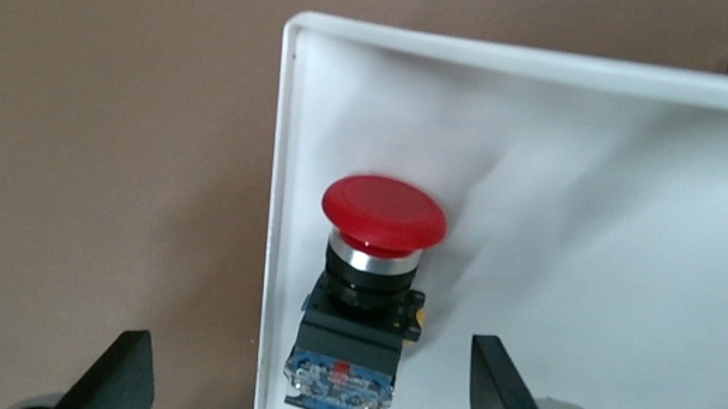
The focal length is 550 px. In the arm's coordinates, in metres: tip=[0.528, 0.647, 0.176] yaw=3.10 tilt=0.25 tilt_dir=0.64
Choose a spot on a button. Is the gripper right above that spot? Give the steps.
Button: at (370, 296)
Where the gripper would land: (323, 331)
Gap right in the picture ≈ 0.014 m
Gap up in the picture ≈ 0.010 m
Picture right, in the arm's axes = (cos(yaw), sin(yaw)) = (cos(3.10), sin(3.10)) = (-0.999, 0.042)
Picture up, in the arm's axes = (-sin(yaw), cos(yaw)) = (-0.042, -0.999)
Move = gap right · picture right + gap up · picture up = 0.014 · (-0.999, 0.042) + 0.010 · (-0.042, -0.999) = (-0.014, -0.009) m
Target = tip + move = (0.528, 0.647) + (-0.014, -0.009) = (0.514, 0.638) m
Distance to move = √((-0.014)² + (-0.009)²) = 0.017 m
Lined up (within 0.02 m)? 0.017 < 0.02, so yes
